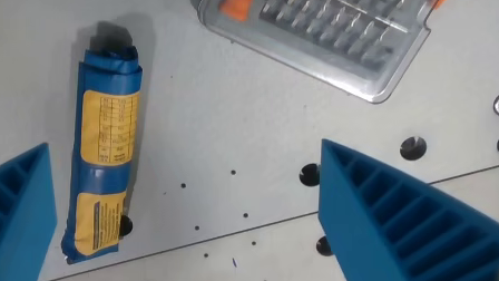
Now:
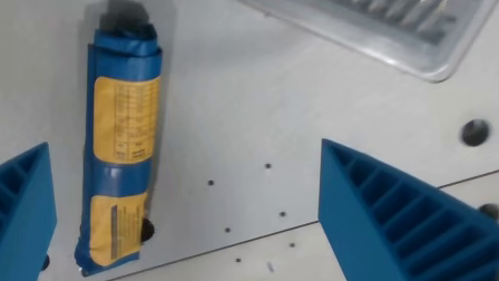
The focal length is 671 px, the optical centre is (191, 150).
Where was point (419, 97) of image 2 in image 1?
[364, 116]
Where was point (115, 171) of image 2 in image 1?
[99, 171]
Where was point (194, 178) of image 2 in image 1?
[168, 181]
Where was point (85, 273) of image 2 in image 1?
[69, 261]
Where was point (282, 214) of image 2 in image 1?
[245, 215]
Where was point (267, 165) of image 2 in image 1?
[233, 171]
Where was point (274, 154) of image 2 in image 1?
[238, 162]
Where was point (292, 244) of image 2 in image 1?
[254, 243]
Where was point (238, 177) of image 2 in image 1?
[207, 181]
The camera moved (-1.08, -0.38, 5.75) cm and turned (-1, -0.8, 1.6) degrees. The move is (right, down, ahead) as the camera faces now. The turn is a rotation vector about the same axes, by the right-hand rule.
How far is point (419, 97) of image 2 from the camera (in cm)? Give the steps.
Same point in image 1: (364, 116)
Lens distortion: small
Without the rotation = (364, 116) rotated by (1, 0.8, -1.6) degrees = (373, 99)
Shift in x = 373 − 419 = -46 px
Pixels from centre = 373 − 191 = 182 px
Depth = (focal length × move right − pixels from centre × move ahead) / shift = (671 × (-1.08) − 182 × 5.75) / (-46) = (-724.68 − 1046.5) / (-46) = -1771.18 / (-46) = 38.5 cm
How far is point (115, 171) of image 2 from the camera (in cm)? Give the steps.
Same point in image 1: (99, 171)
Lens distortion: small
Without the rotation = (99, 171) rotated by (1, 0.8, -1.6) degrees = (109, 162)
Shift in y = 162 − 171 = -9 px, too small to triangulate
Estimated depth ≈ 37.1 cm
